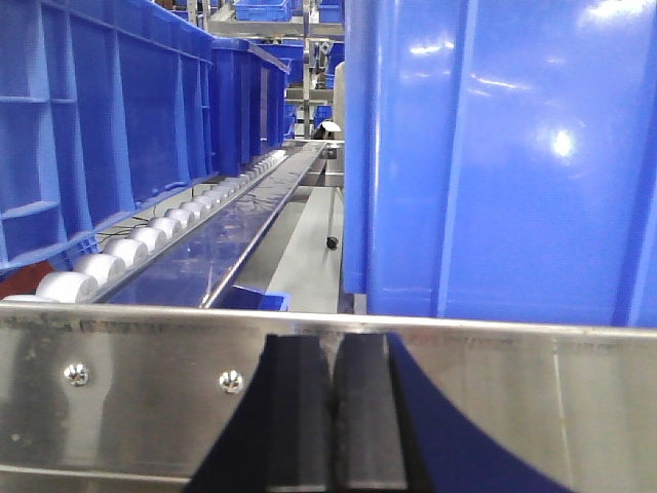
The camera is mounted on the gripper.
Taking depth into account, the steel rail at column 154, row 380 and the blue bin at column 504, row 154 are 16.2 cm apart.
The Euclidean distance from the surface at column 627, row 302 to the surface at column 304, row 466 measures 17.7 cm.
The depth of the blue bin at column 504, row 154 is 19.4 cm.
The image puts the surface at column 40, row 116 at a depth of 27.5 cm.
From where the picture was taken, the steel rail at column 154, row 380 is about 20.0 cm away.
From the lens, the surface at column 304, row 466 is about 7.2 cm away.
